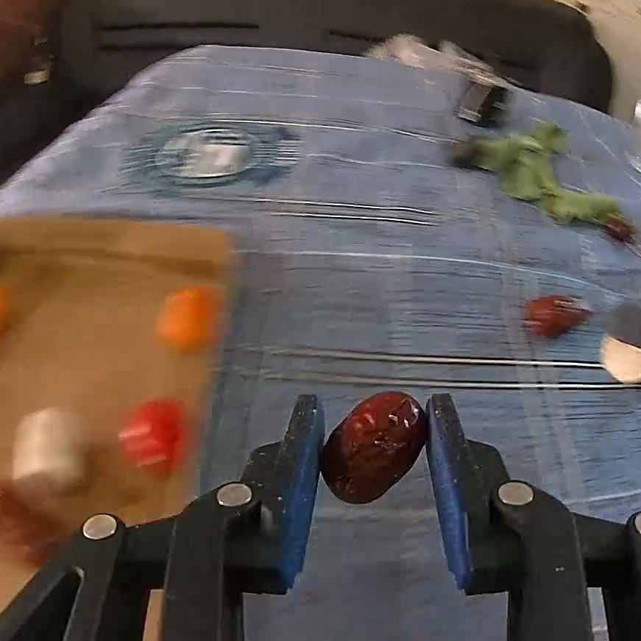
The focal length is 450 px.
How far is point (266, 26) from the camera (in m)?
1.12
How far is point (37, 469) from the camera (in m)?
0.14
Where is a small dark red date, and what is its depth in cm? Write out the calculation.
Position in the image: (378, 439)
Edges: (343, 418), (403, 474)
Apparent size = √((403 - 343)² + (474 - 418)²) = 82 px
Physical size ≈ 2.1 cm
Distance = focal length · physical size / apparent size = 450 · 2.1 / 82 = 11.5 cm
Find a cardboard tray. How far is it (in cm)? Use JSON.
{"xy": [101, 296], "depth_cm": 23.3}
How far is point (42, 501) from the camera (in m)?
0.14
